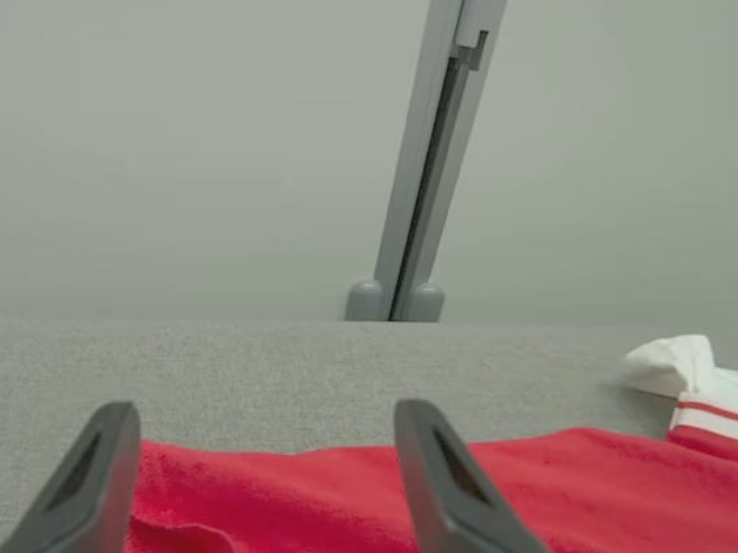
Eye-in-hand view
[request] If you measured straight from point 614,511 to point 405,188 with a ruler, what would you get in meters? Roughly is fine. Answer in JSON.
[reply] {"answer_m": 0.49}
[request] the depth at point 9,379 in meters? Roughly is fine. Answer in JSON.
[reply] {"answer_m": 0.30}
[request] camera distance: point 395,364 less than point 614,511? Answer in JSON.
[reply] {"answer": false}
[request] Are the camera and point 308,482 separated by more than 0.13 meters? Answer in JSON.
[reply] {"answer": true}
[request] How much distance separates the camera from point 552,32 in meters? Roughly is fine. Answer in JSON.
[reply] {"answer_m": 0.68}
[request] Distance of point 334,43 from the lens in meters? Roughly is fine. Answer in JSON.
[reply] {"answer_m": 0.63}
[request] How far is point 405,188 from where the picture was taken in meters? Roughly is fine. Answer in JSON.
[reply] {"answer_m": 0.72}
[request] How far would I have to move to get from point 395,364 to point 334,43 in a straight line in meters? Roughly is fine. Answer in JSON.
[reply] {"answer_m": 0.38}
